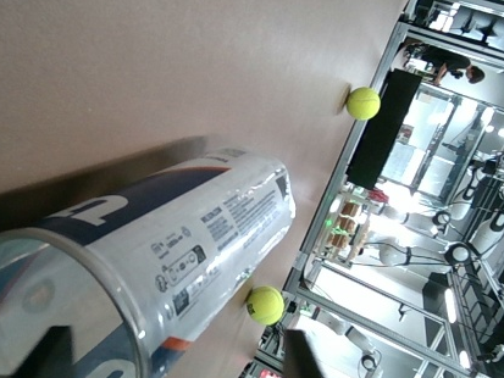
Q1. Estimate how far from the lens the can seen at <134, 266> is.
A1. about 150 millimetres

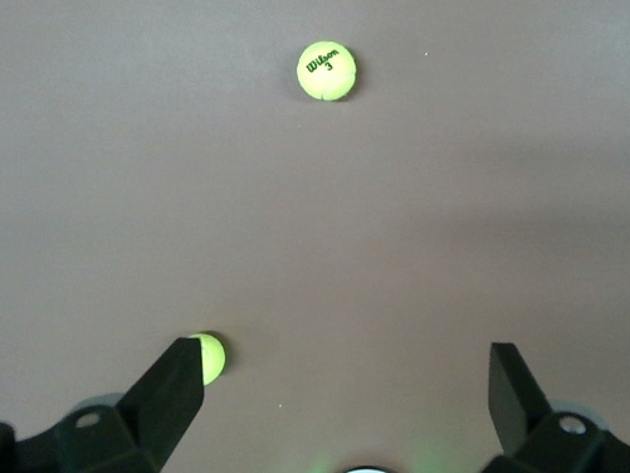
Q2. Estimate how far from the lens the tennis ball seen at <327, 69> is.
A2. about 550 millimetres

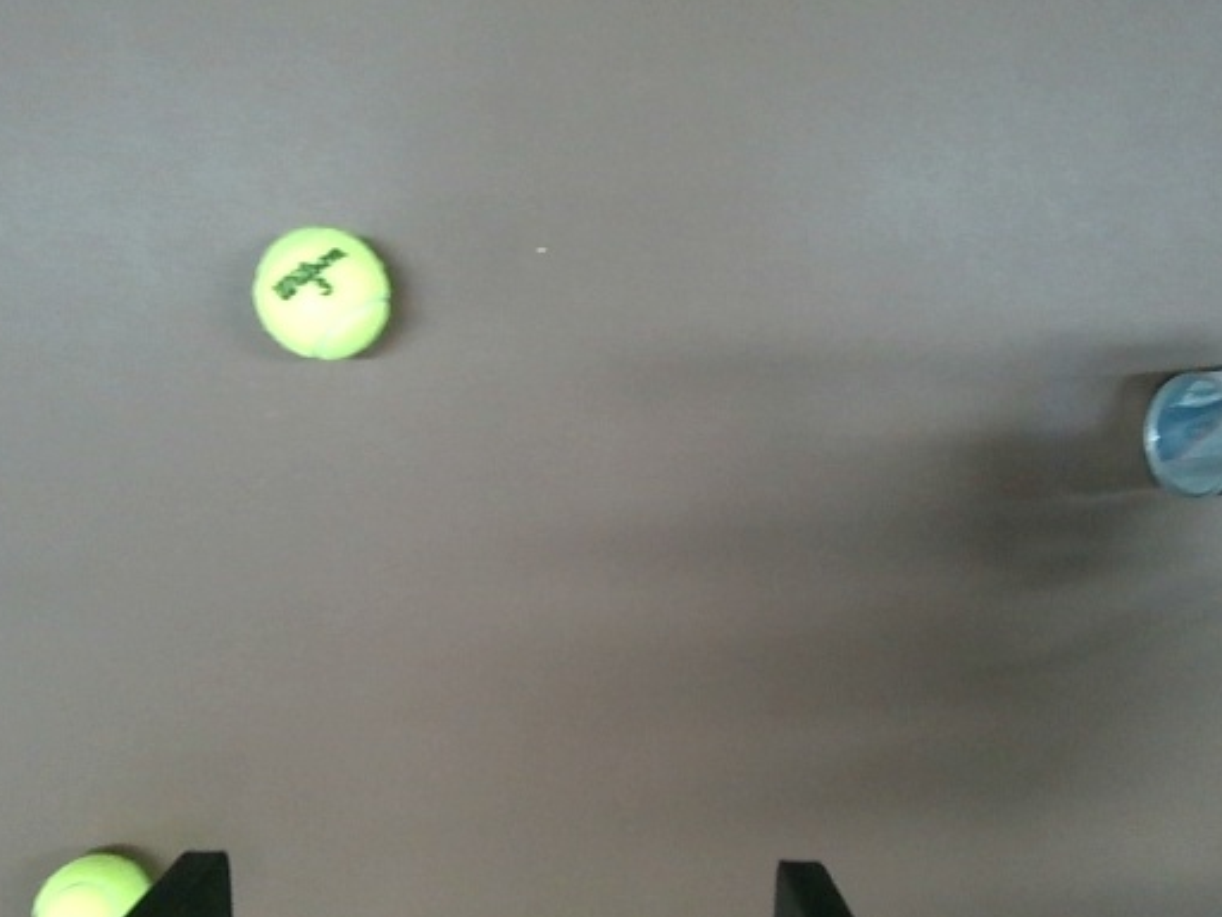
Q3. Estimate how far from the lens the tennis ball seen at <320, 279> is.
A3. about 466 millimetres

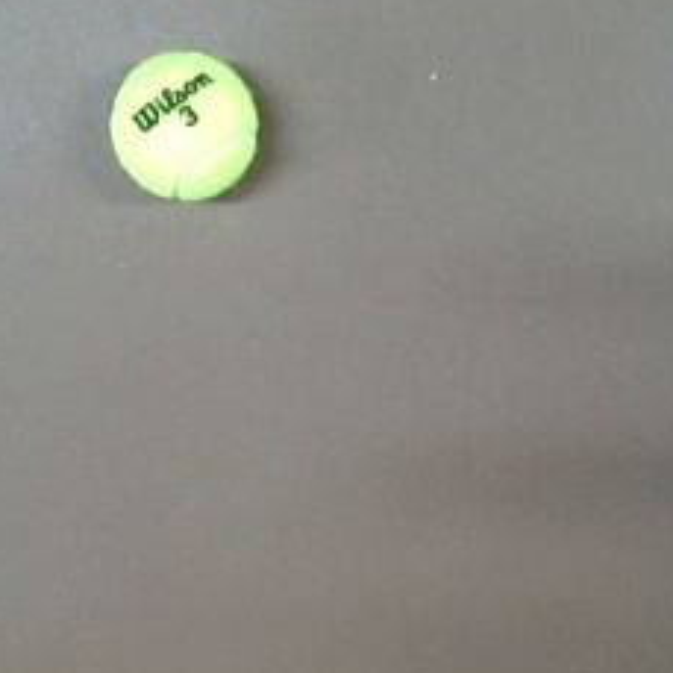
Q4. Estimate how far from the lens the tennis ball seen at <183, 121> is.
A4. about 510 millimetres

